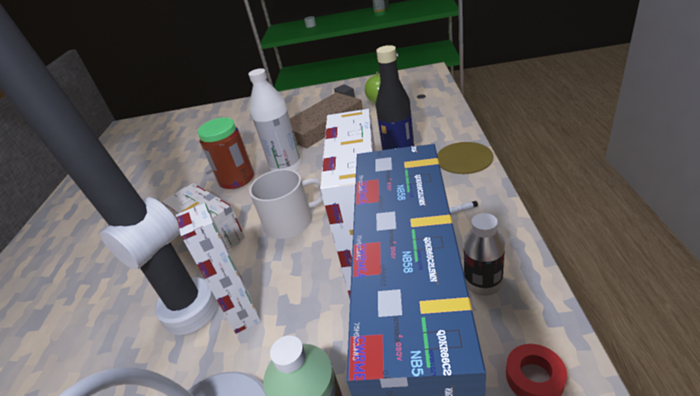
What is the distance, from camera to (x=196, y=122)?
3.831ft

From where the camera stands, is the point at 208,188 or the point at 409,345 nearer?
the point at 409,345

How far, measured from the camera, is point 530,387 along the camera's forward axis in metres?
0.454

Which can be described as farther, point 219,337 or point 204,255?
point 219,337

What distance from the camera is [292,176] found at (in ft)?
2.458

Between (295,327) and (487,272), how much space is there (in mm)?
261

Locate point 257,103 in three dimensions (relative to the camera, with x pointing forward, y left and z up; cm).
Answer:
(80.5, 17.1, 17.4)

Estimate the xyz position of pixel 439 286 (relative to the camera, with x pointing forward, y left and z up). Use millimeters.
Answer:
(221, -45, -45)

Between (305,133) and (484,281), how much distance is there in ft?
1.727

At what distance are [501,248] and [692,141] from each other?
1.325 m

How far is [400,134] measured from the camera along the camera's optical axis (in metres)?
0.763

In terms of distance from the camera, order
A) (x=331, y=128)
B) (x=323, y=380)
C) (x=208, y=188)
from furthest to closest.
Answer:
(x=208, y=188)
(x=331, y=128)
(x=323, y=380)

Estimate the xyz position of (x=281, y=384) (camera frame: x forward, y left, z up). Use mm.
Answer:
(401, 63, -172)

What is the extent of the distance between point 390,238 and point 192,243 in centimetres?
31.6

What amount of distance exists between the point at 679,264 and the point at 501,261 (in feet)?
4.410

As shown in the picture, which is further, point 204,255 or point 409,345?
point 204,255

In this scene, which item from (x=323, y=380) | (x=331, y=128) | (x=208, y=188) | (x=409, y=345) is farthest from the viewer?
(x=208, y=188)

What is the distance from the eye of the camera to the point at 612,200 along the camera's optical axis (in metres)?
1.789

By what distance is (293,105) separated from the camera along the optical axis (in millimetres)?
1149

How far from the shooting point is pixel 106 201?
495 mm

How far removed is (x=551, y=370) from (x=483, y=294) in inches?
5.06

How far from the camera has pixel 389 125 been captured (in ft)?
2.472

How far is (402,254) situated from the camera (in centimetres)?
24.3
